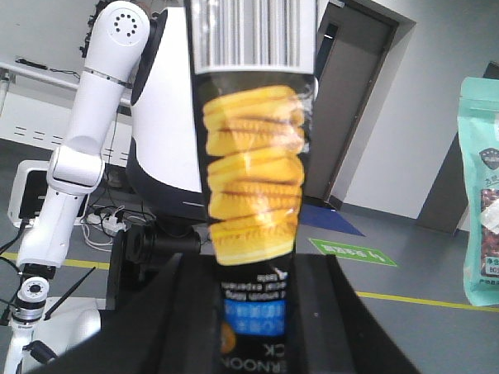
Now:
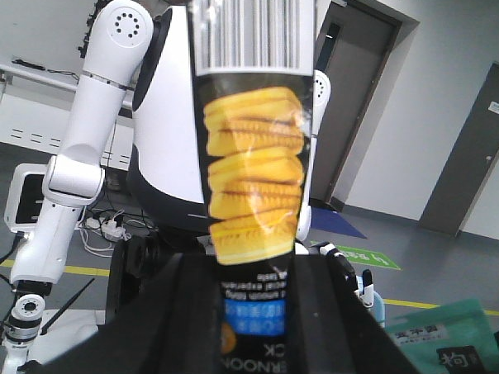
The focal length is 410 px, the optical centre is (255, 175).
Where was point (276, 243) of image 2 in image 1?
moved
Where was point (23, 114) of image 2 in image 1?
[26, 112]
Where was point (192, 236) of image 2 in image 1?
[189, 224]
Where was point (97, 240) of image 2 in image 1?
[99, 235]
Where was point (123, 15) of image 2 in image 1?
[122, 15]
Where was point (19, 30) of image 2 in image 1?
[22, 30]
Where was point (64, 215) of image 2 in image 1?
[67, 202]
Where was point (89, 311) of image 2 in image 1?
[90, 299]
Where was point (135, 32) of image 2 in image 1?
[132, 31]
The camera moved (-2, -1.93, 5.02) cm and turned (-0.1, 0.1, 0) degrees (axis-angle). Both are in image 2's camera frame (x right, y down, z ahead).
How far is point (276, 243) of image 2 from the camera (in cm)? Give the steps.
Match in image 1: it moved, so can't triangulate
Estimated depth: about 8.7 cm
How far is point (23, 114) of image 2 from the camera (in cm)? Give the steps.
Match in image 1: (26, 112)
Lens distortion: small
Without the rotation = (26, 112) rotated by (0.1, -0.1, 0) degrees = (25, 111)
Parallax in y = 111 - 114 = -3 px, too small to triangulate
Estimated depth: about 214.4 cm
